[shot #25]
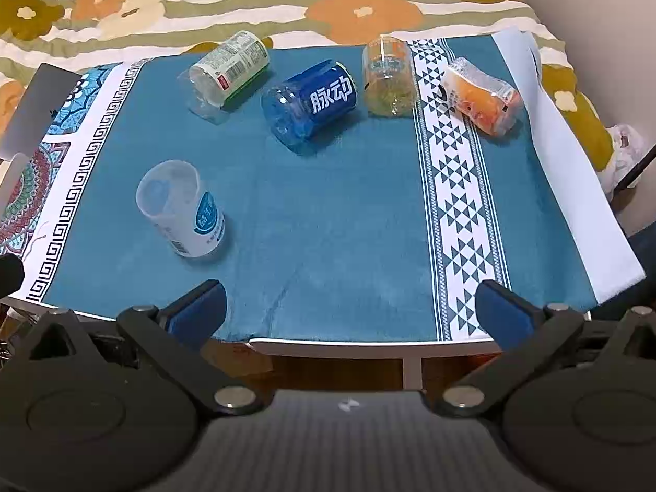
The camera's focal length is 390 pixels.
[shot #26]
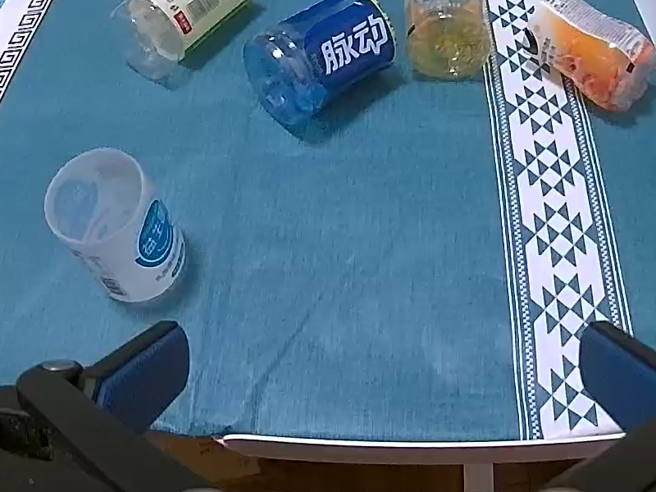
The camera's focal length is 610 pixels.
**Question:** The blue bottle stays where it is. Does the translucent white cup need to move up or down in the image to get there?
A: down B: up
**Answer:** B

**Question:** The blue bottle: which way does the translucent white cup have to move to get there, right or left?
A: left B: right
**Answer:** B

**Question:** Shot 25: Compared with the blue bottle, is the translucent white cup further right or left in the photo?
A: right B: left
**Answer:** B

